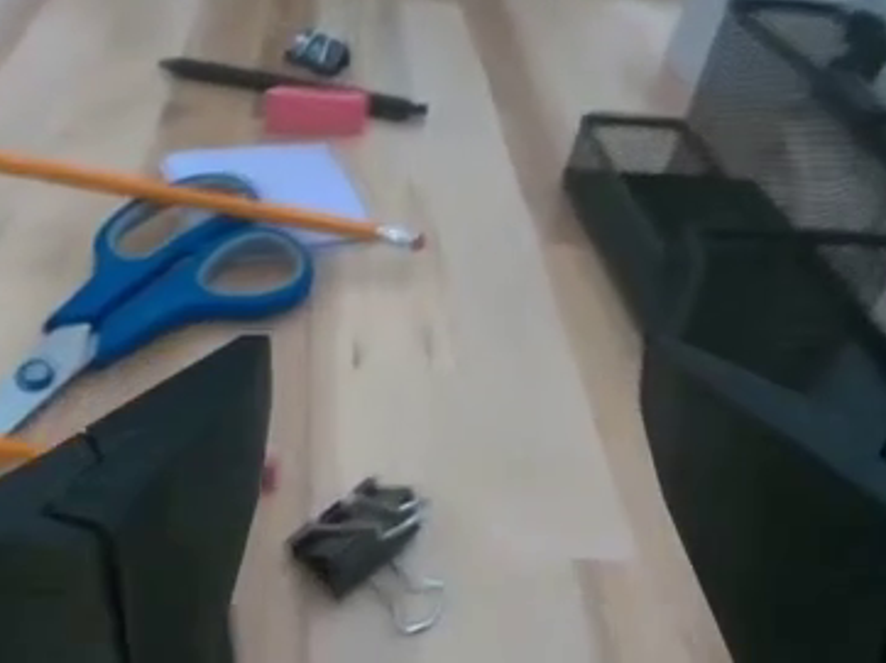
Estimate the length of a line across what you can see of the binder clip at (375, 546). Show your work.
Real size ≈ 4.0 cm
Edges: (334, 505), (441, 612)
Size in the image = √((441 - 334)² + (612 - 505)²) = 151 px
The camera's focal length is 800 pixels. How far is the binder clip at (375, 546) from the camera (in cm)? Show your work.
Distance = focal length · real size / size in the image = 800 · 4.0 / 151 = 21.2 cm
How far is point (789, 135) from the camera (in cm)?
31.9
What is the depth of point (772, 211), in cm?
33.0
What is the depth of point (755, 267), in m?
0.293
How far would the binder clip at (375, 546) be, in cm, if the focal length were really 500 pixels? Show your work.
Distance = focal length · real size / size in the image = 500 · 4.0 / 151 = 13.2 cm
